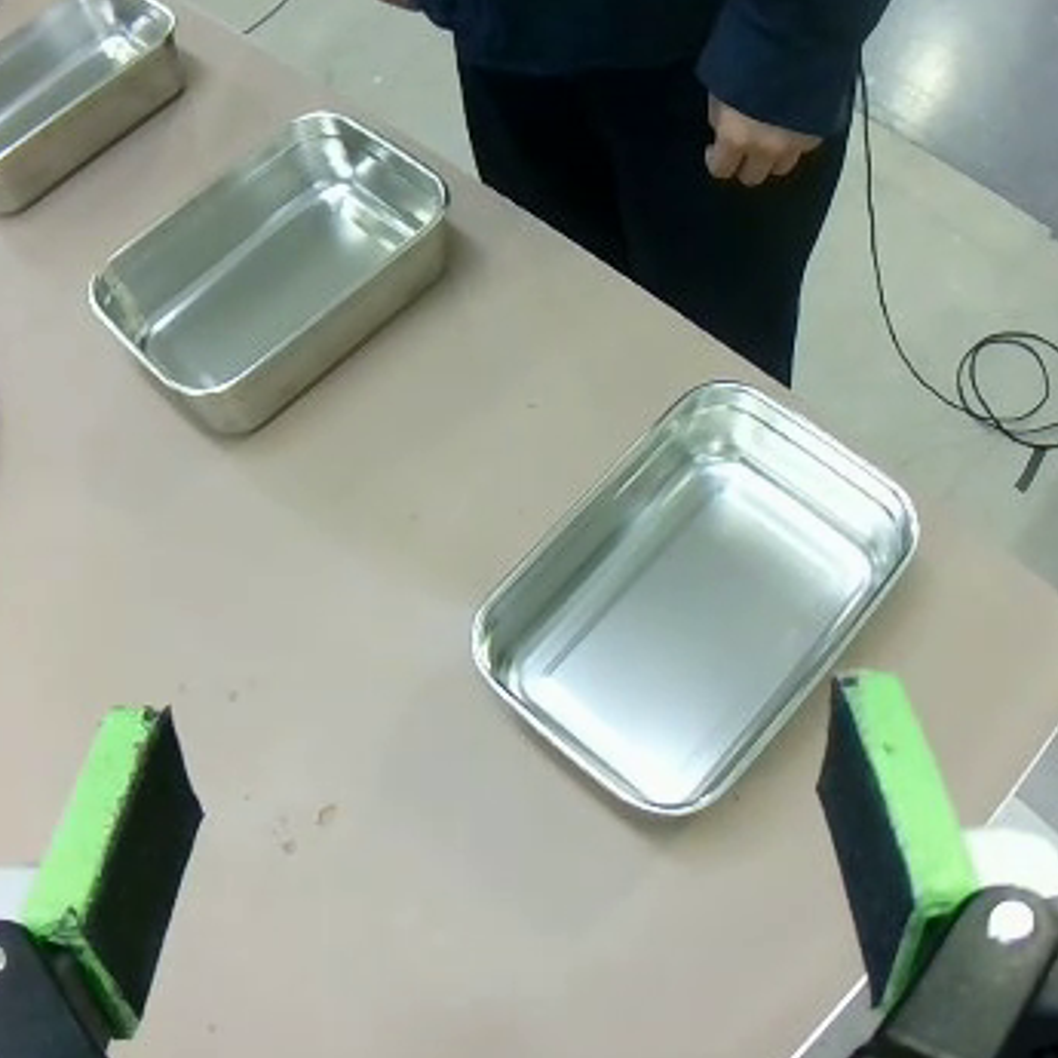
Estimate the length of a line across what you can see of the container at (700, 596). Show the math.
Physical span ≈ 18.6 cm
Edges: (560, 754), (827, 433)
Span in pixels = √((827 - 560)² + (754 - 433)²) = 418 px
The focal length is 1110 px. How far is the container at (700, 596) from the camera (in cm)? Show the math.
Distance from the camera = focal length · physical span / span in pixels = 1110 · 18.6 / 418 = 49.4 cm
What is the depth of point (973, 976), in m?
0.077
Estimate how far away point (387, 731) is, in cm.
49.1
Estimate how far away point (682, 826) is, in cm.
45.5
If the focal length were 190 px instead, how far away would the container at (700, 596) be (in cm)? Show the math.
Distance from the camera = focal length · physical span / span in pixels = 190 · 18.6 / 418 = 8.5 cm
